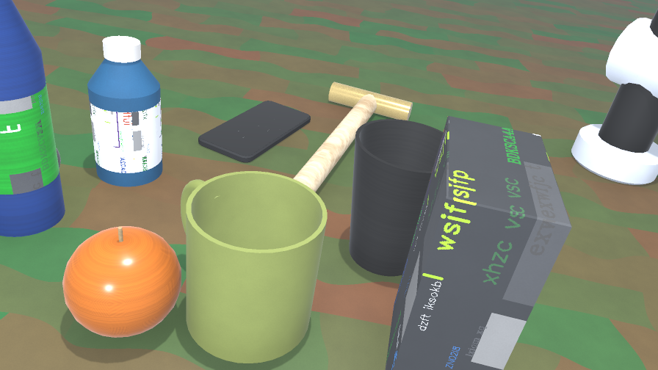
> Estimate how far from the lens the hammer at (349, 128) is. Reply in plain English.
In this image, the depth of the hammer at (349, 128) is roughly 23.9 inches.
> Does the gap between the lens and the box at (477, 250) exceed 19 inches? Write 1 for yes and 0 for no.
0
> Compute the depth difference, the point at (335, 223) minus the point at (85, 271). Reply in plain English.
The extra depth of the point at (335, 223) over the point at (85, 271) is 6.9 inches.
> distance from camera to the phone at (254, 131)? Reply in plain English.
The scene depth at the phone at (254, 131) is 23.8 inches.
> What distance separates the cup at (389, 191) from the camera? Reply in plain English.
Along the camera's viewing axis, the cup at (389, 191) is 15.1 inches out.
